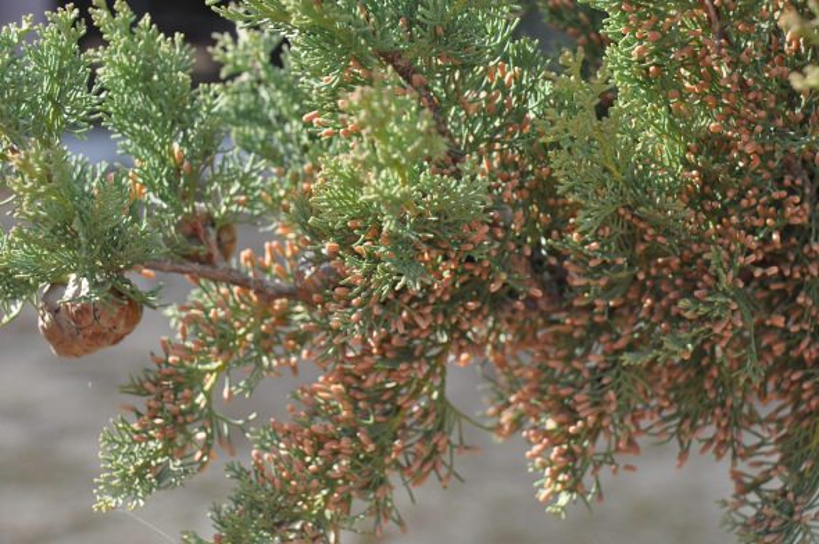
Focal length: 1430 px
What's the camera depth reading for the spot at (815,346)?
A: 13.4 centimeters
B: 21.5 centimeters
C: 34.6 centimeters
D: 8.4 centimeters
C
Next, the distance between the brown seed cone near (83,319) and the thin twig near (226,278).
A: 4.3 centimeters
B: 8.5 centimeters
A
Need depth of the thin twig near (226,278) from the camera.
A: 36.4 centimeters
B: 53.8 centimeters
A
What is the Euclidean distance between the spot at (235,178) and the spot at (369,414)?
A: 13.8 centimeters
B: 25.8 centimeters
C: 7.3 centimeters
C
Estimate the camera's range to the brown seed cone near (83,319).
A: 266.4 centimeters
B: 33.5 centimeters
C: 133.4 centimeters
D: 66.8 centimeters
B
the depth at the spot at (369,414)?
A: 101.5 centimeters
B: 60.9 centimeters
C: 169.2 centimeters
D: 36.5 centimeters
D
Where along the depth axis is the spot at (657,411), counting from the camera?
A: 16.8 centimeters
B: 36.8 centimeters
B
